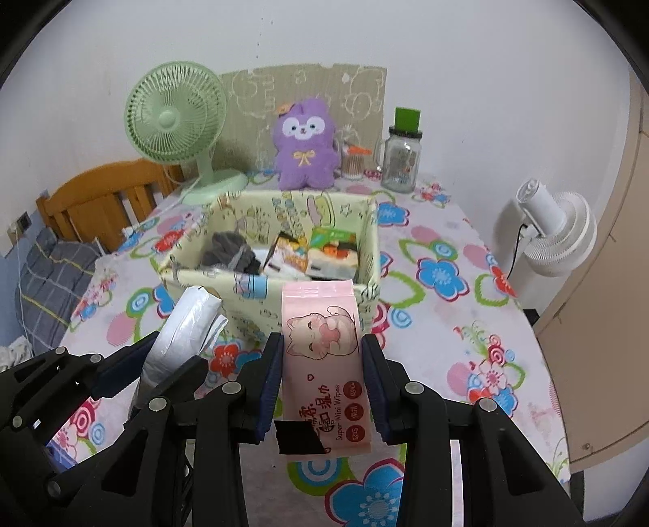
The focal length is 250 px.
Q: Distance to the floral tablecloth at <467, 251> exceeds distance to the floral table at <467, 365> by how much? No need to be exact. Say it as you would aloud.
A: fourteen centimetres
Q: How far is the fabric box at <243, 284> from where the picture was taken? No need to be exact. Say it as you would aloud.
A: eighteen centimetres
Q: distance camera the surface at <253, 116>
No need to be exact. Say it as you would aloud.
A: fifty-one centimetres
Q: How far away does the pink wipes pack at <325, 357> sit from the point where this was shot? No need to be exact. Say it as you would aloud.
A: eleven centimetres
Q: camera to the surface at <166, 125> distance pls
No need to be exact. Say it as you would aloud.
A: thirty-two centimetres
